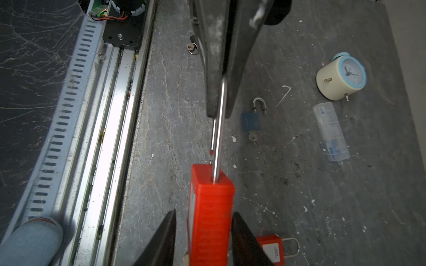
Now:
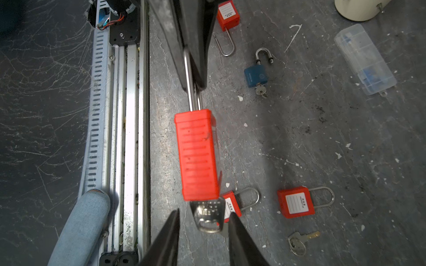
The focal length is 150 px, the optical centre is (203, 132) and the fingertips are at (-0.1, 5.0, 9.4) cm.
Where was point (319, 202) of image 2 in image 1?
[287, 252]
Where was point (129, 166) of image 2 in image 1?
[98, 191]
